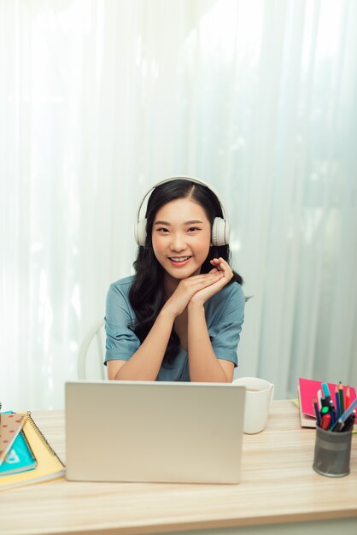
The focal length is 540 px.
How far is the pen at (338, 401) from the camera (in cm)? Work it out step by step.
Edge pixels: (336, 386), (338, 417)
Actual span across the line of sight ≈ 5.8 cm
Span in pixels = √((338 − 336)² + (417 − 386)²) = 31 px
Distance from the camera = focal length × actual span ÷ span in pixels = 540 × 5.8 ÷ 31 = 101.0 cm
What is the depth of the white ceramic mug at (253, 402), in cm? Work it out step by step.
Edge pixels: (253, 377), (253, 434)
Actual span across the line of sight ≈ 12.1 cm
Span in pixels = 434 − 377 = 57 px
Distance from the camera = focal length × actual span ÷ span in pixels = 540 × 12.1 ÷ 57 = 114.6 cm
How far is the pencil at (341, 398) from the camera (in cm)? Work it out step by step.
Edge pixels: (340, 382), (342, 414)
Actual span across the line of sight ≈ 5.8 cm
Span in pixels = √((342 − 340)² + (414 − 382)²) = 32 px
Distance from the camera = focal length × actual span ÷ span in pixels = 540 × 5.8 ÷ 32 = 97.9 cm
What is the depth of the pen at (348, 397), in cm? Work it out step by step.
Edge pixels: (346, 386), (346, 409)
Actual span across the line of sight ≈ 4.1 cm
Span in pixels = 409 − 386 = 23 px
Distance from the camera = focal length × actual span ÷ span in pixels = 540 × 4.1 ÷ 23 = 96.3 cm
